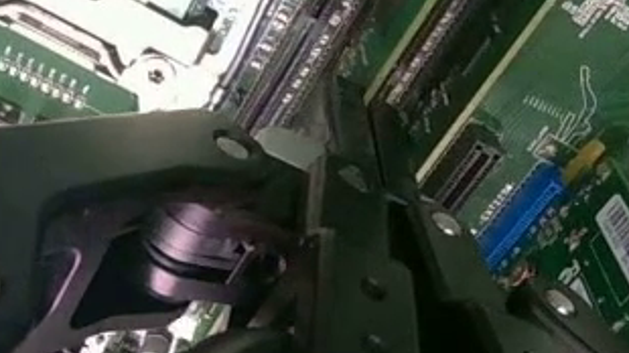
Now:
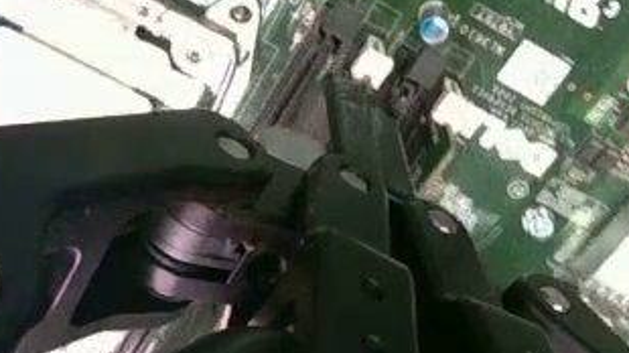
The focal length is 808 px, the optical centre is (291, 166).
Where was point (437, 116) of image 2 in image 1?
out of view
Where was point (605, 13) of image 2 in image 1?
out of view
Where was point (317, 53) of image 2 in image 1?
out of view
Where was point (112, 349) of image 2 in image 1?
hidden
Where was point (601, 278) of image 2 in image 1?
out of view
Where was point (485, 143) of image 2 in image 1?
out of view
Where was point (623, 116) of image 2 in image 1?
out of view
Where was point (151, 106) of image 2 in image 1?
out of view
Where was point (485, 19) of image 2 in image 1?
out of view
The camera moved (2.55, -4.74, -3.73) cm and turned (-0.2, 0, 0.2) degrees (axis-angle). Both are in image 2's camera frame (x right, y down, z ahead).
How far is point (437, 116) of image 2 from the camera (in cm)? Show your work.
Match in image 1: out of view, so can't triangulate
Depth ≈ 17.4 cm
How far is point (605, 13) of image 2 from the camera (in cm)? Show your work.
Match in image 1: out of view, so can't triangulate
Depth ≈ 18.1 cm
